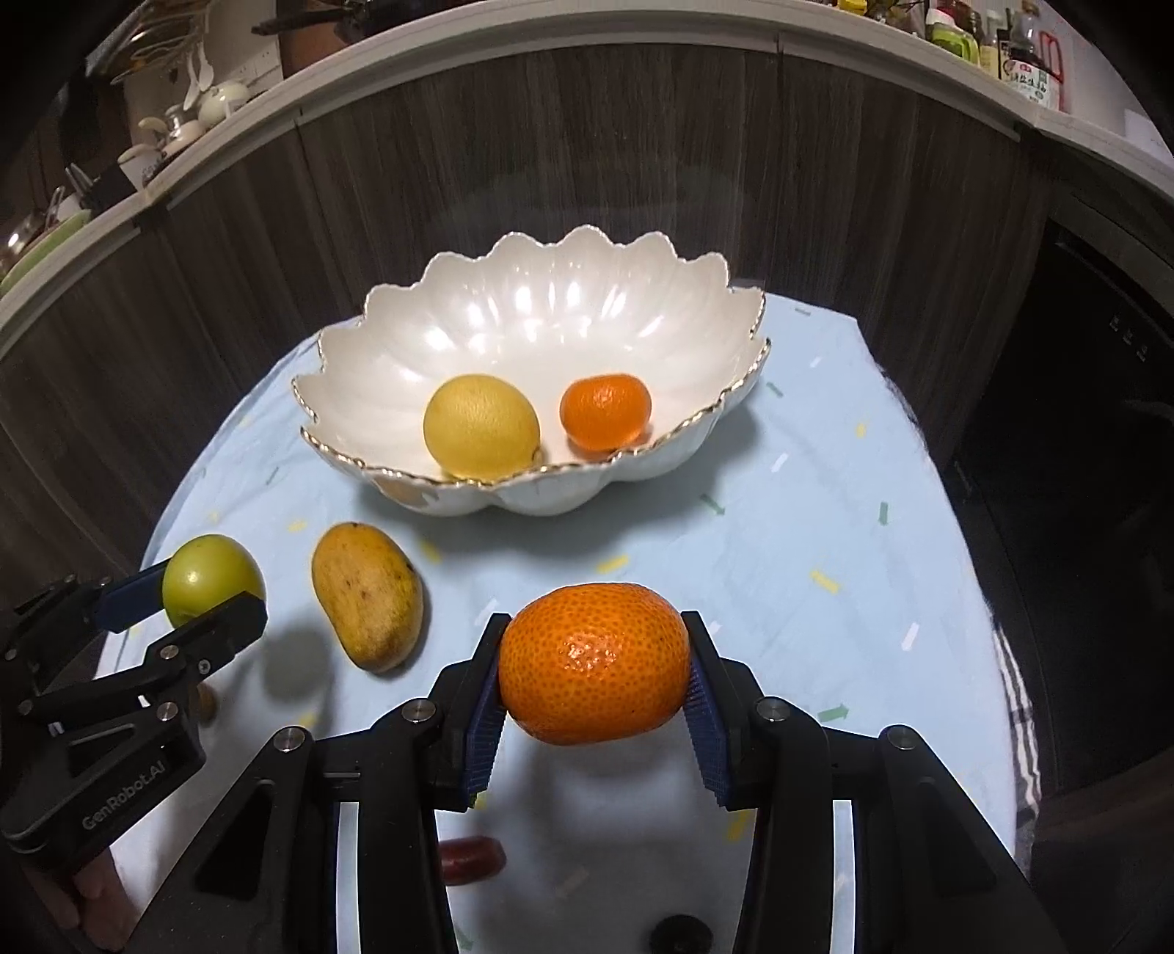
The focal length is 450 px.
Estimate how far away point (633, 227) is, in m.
0.462
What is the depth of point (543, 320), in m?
0.332
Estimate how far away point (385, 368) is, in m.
0.288
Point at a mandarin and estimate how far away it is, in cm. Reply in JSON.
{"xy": [593, 664], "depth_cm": 8.4}
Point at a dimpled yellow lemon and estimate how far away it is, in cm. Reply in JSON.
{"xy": [478, 422], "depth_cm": 20.1}
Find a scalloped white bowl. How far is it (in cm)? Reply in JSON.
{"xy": [540, 316], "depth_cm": 33.2}
